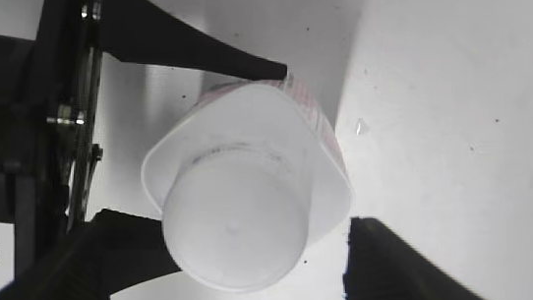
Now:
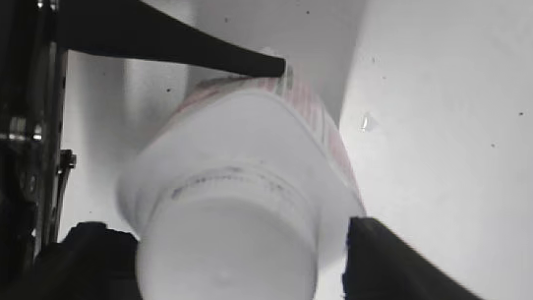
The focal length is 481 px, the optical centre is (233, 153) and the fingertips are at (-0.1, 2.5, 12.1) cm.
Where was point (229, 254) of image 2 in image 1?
[237, 208]
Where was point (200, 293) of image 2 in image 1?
[213, 240]
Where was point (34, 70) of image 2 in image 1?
[77, 68]
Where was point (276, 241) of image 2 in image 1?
[276, 196]
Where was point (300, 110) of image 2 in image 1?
[298, 102]
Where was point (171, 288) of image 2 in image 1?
[190, 236]
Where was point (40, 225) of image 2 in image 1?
[73, 204]
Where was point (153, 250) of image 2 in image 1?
[176, 206]
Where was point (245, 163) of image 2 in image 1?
[252, 140]
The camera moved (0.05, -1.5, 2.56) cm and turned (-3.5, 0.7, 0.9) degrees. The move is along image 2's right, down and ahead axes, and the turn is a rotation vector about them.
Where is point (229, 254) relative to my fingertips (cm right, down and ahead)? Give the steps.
In image 1: (237, 208)
Lens distortion: small
With the camera's turn undone = (237, 208) rotated by (3.5, -0.7, -0.9) degrees = (232, 178)
Shift in y = 178 - 254 = -76 px
Pixels from centre = 178 - 153 = 25 px
Depth = (focal length · move down - pixels from centre · move ahead) / shift = (481 · (-1.5) - 25 · 2.56) / (-76) = (-721.5 - 64) / (-76) = -785.5 / (-76) = 10.3 cm
Right of the camera = (x - centre x) · depth / focal length = (229 - 233) · 10.3 / 481 = -0.1 cm
Down from the camera = (y - centre y) · depth / focal length = (254 - 153) · 10.3 / 481 = 2.2 cm
From the fingertips = (right, down, depth) - fingertips = (-0.1, 2.2, 10.3) - (-0.1, 2.5, 12.1) = (0.0, -0.3, -1.8) cm
Between the fingers? maybe
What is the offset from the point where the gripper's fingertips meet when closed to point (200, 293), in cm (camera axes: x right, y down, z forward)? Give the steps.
In image 1: (213, 240)
Lens distortion: small
With the camera's turn undone = (213, 240) rotated by (3.5, -0.7, -0.9) degrees = (208, 210)
Shift in y = 210 - 293 = -83 px
Pixels from centre = 210 - 153 = 57 px
Depth = (focal length · move down - pixels from centre · move ahead) / shift = (481 · (-1.5) - 57 · 2.56) / (-83) = (-721.5 - 145.92) / (-83) = -867.42 / (-83) = 10.5 cm
Right of the camera = (x - centre x) · depth / focal length = (200 - 233) · 10.5 / 481 = -0.7 cm
Down from the camera = (y - centre y) · depth / focal length = (293 - 153) · 10.5 / 481 = 3.1 cm
From the fingertips = (right, down, depth) - fingertips = (-0.7, 3.1, 10.5) - (-0.1, 2.5, 12.1) = (-0.6, 0.6, -1.6) cm
Between the fingers? yes
